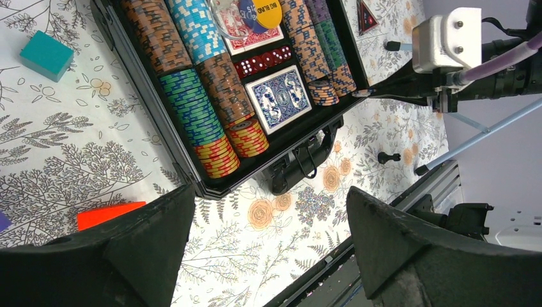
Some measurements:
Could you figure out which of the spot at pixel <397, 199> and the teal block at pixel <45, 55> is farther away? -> Farther: the spot at pixel <397, 199>
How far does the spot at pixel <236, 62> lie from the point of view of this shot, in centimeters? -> 31.9 centimeters.
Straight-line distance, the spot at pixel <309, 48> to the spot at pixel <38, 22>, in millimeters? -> Roughly 284 millimeters in a straight line.
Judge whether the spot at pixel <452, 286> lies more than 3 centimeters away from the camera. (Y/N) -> Y.
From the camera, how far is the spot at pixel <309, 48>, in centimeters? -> Approximately 36.6 centimeters.
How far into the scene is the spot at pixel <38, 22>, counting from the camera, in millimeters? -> The depth is 229 millimeters.
